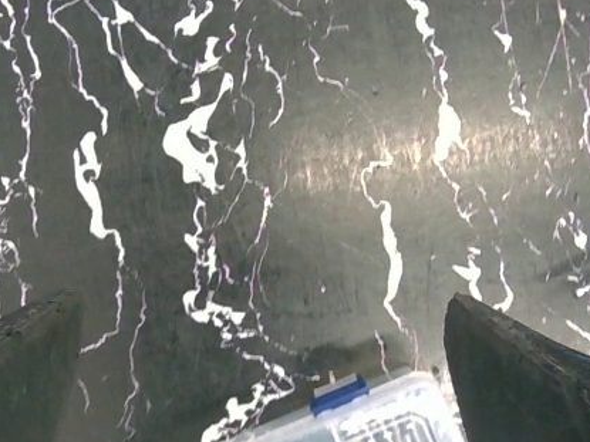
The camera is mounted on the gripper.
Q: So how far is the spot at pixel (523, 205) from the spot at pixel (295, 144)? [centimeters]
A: Around 11.6 centimeters.
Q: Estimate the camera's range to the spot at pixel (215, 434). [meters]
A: Around 0.300 meters.
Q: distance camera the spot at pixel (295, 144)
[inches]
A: Around 12.0 inches.
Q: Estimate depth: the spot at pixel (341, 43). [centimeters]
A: Around 30.5 centimeters.
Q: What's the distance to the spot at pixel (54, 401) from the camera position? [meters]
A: Around 0.130 meters.
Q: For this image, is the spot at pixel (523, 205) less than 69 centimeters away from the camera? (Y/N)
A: Y.
